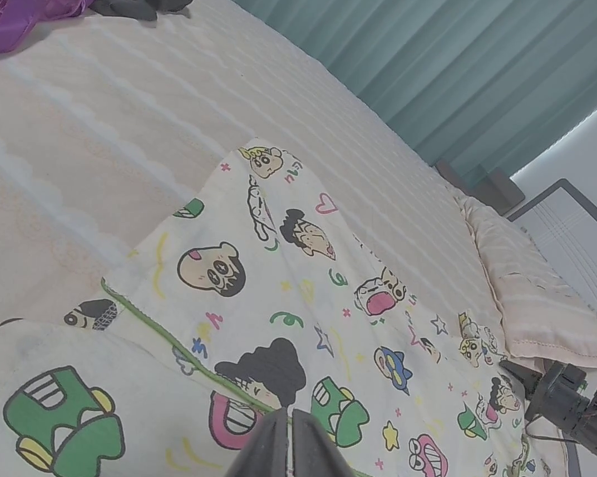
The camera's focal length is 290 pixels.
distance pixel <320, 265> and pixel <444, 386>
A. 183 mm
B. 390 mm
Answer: A.
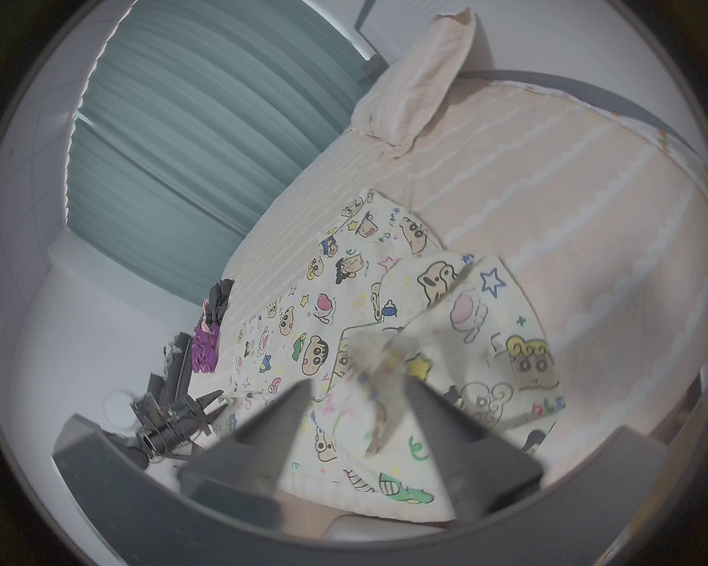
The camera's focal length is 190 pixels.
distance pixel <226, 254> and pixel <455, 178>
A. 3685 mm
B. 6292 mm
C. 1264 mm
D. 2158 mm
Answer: D.
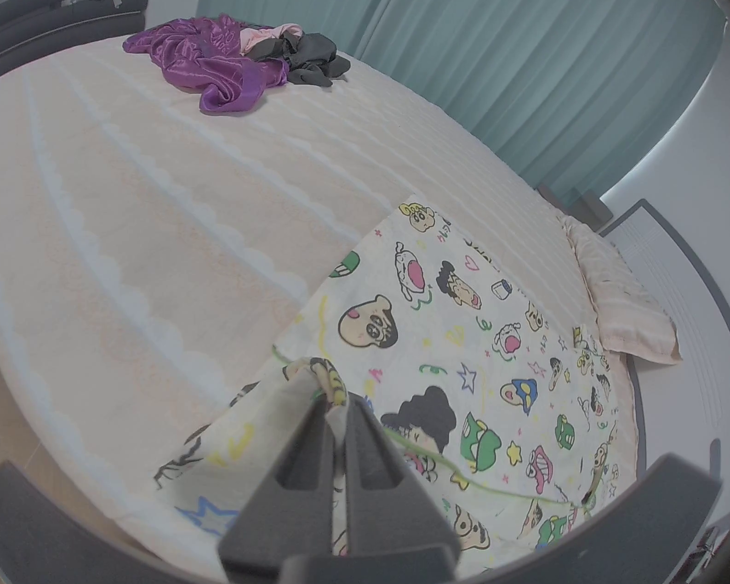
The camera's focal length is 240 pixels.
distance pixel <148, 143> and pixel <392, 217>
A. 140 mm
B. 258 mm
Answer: B.
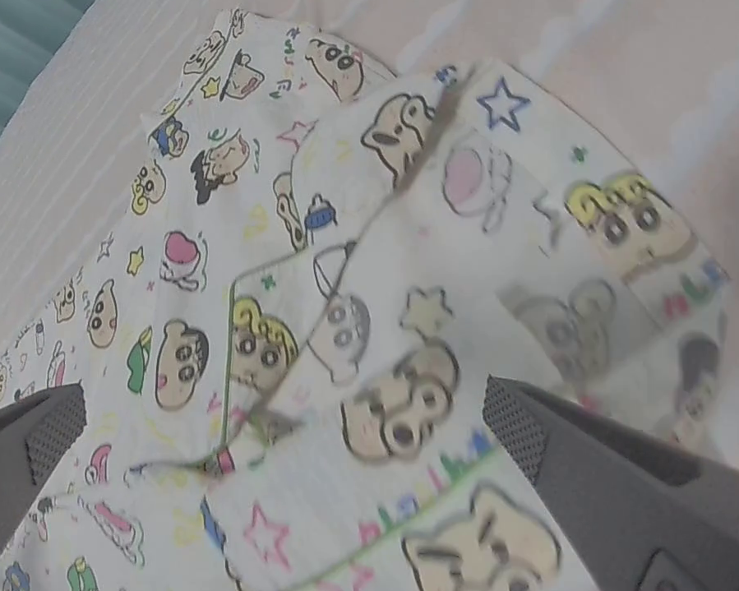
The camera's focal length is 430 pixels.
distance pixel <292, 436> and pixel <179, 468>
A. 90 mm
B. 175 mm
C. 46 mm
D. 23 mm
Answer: A.
